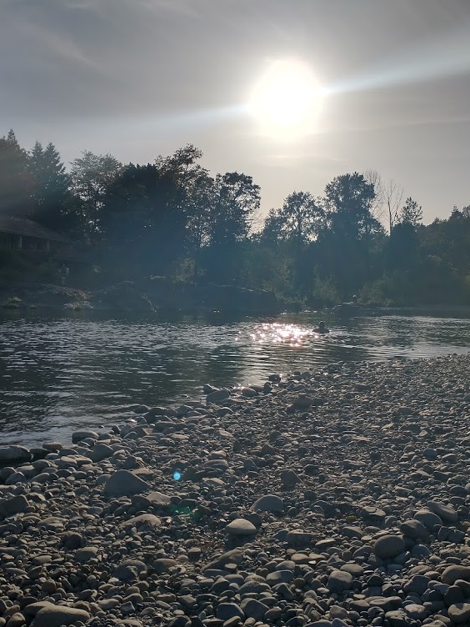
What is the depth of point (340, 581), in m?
5.42
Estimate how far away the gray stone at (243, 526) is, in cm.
672.3
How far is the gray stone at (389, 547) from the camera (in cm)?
594.5
